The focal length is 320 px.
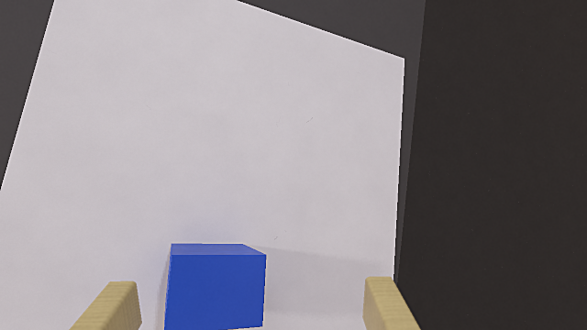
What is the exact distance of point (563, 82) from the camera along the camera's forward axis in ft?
5.99

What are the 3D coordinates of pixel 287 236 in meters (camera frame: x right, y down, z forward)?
(-0.006, 0.073, 0.321)

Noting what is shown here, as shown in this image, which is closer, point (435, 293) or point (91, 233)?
point (91, 233)

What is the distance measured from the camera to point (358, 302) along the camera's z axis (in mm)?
340

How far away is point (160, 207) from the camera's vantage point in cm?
28.3

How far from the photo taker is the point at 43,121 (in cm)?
26.0

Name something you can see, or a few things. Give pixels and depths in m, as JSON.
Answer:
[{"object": "box", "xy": [215, 287], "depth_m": 0.213}]

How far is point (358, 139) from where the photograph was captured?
368 mm

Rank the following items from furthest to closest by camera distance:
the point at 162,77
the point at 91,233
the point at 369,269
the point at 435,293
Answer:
the point at 435,293, the point at 369,269, the point at 162,77, the point at 91,233

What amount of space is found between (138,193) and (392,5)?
380mm

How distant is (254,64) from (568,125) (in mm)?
2157

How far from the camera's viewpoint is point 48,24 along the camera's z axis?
0.27 m

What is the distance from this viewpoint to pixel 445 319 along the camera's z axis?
130.4 centimetres

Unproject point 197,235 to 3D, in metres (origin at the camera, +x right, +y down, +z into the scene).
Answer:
(-0.088, 0.064, 0.291)

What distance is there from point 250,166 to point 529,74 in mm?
1993

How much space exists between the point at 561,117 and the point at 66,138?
89.76 inches

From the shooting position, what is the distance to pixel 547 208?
5.335 ft

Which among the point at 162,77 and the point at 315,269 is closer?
the point at 162,77
